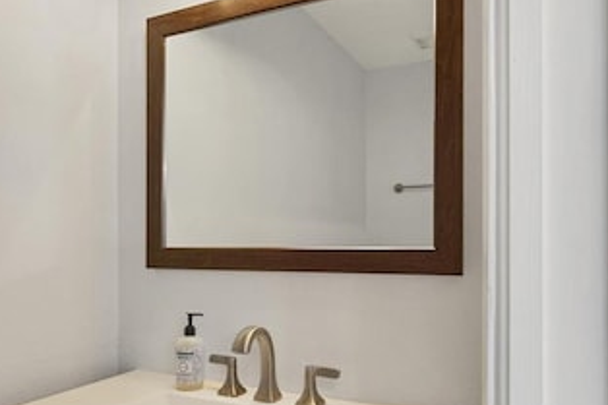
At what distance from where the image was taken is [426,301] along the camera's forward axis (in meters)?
1.07

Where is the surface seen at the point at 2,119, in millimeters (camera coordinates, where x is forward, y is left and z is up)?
(1175, 686, 182)

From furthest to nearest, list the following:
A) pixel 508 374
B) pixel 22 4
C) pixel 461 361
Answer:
pixel 22 4 → pixel 461 361 → pixel 508 374

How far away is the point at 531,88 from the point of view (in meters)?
0.50

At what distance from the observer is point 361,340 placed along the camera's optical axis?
1130 mm

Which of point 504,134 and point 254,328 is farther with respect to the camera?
point 254,328

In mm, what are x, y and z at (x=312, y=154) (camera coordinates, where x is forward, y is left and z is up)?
(1269, -20, 111)

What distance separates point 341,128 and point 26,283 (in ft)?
2.75

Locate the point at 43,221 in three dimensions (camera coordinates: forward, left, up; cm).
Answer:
(125, 64, -5)

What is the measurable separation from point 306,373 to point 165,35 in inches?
38.4

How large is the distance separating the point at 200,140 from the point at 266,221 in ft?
1.02

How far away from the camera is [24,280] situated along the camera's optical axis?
1187 millimetres

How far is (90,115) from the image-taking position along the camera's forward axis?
55.3 inches

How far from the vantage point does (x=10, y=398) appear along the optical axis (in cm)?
112

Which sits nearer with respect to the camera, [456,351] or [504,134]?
[504,134]

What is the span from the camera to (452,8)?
109 centimetres

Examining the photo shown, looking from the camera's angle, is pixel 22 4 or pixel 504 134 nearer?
pixel 504 134

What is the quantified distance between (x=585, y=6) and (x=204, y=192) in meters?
1.04

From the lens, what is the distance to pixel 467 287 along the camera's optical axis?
103 cm

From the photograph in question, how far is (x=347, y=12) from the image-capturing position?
4.01 ft

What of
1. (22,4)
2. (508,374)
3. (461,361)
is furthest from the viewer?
(22,4)

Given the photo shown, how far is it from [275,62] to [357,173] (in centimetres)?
37

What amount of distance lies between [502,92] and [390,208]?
64 cm
